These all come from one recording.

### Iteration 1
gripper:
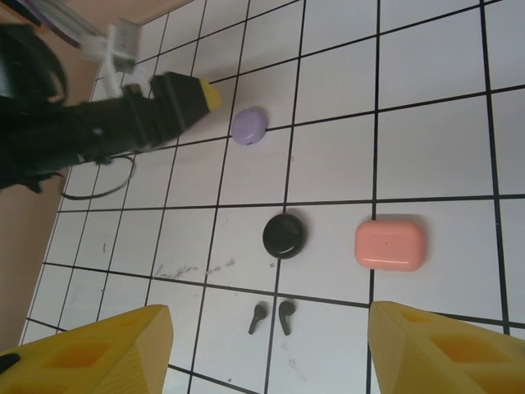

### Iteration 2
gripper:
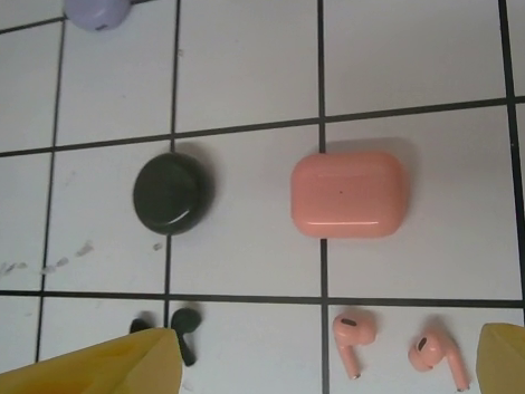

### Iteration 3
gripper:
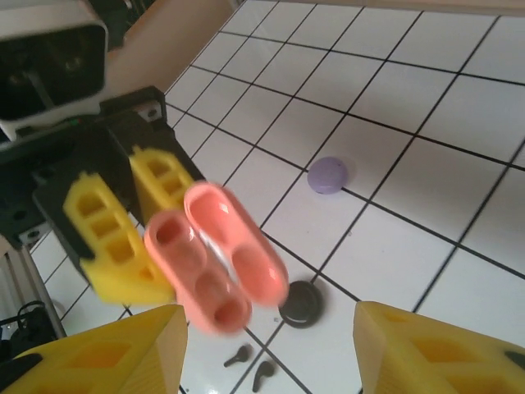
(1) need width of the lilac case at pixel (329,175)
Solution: roughly 5.1 centimeters
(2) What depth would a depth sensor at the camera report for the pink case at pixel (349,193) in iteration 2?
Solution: roughly 22.0 centimeters
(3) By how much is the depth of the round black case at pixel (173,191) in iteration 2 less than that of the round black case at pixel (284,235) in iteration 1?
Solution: 8.7 centimeters
